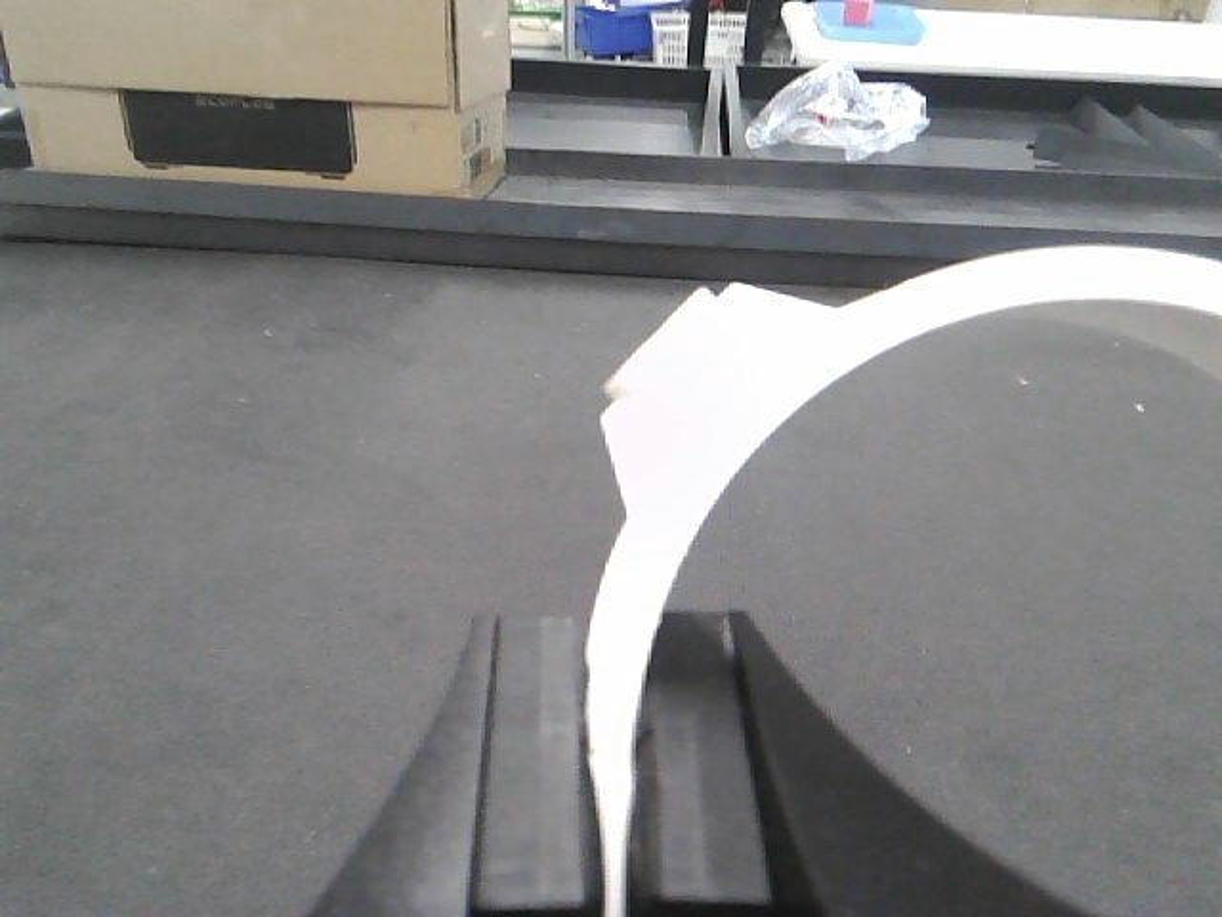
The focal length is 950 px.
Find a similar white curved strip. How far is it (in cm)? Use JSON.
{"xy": [778, 358], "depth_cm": 12.3}
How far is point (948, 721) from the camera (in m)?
0.538
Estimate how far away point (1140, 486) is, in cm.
72.7
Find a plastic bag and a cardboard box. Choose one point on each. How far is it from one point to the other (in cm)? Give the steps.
Plastic bag: at (825, 109), depth ≈ 167.4 cm
Cardboard box: at (96, 132), depth ≈ 100.4 cm
Gap across the image ≈ 95.1 cm
Depth gap = 167.4 - 100.4 = 67.0 cm
Straight-line distance = sqrt(gap across the image^2 + depth gap^2) = sqrt(95.1^2 + 67.0^2) = 116.3 cm
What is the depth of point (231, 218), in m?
1.019
